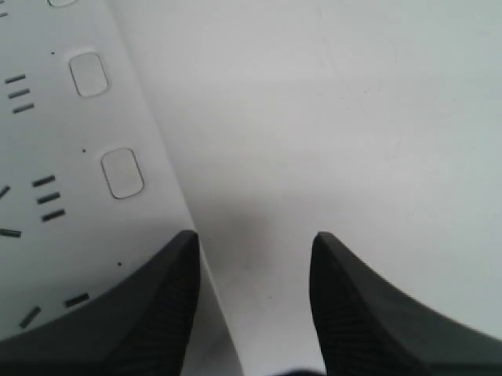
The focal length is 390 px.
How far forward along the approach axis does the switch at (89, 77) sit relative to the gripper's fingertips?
0.047 m

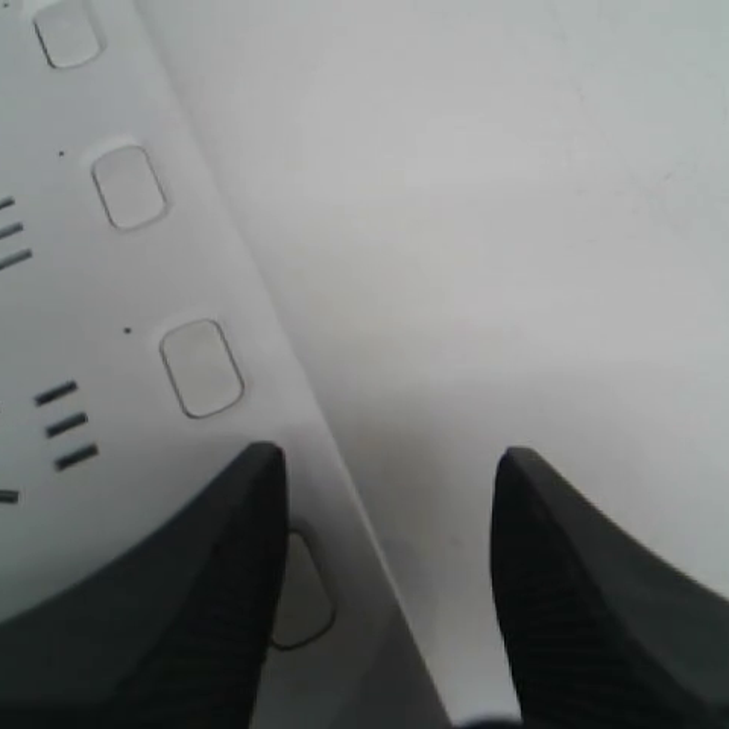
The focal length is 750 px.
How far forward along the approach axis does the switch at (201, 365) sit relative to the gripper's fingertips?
0.019 m

